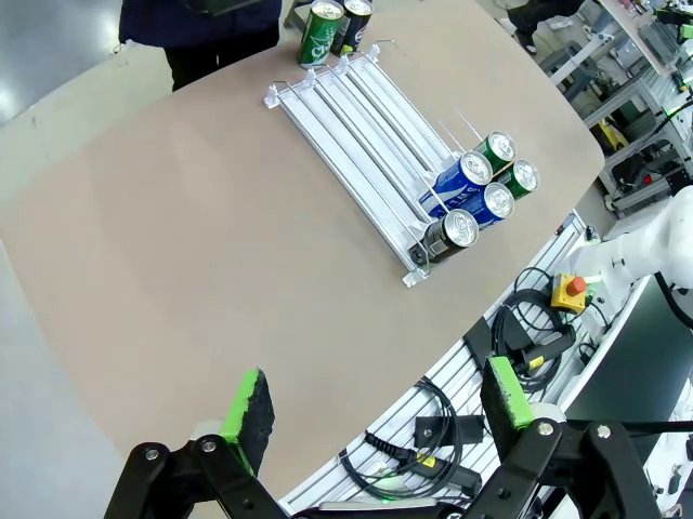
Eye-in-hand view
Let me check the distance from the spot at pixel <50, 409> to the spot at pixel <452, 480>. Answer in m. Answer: ~1.223 m
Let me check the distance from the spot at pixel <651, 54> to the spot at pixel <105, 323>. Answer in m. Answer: ~2.327 m
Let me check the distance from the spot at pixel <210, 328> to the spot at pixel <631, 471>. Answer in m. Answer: ~0.496 m
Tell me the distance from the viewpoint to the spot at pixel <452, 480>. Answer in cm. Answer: ~64.0 cm
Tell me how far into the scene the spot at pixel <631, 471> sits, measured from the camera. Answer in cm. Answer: ~6.6 cm
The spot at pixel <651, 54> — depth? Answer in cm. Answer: ~131.6 cm
